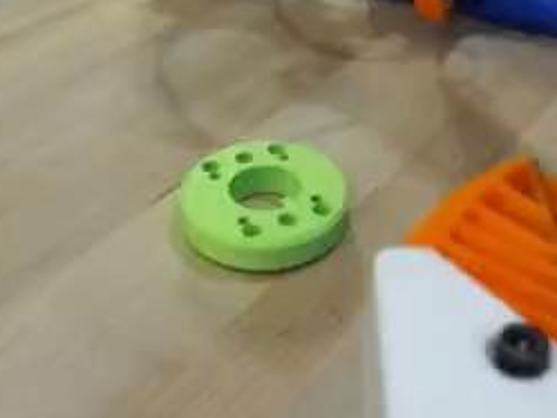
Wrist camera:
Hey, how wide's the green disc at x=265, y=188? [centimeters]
~8.3 centimeters
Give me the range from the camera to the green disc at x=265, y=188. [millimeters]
~447 millimeters
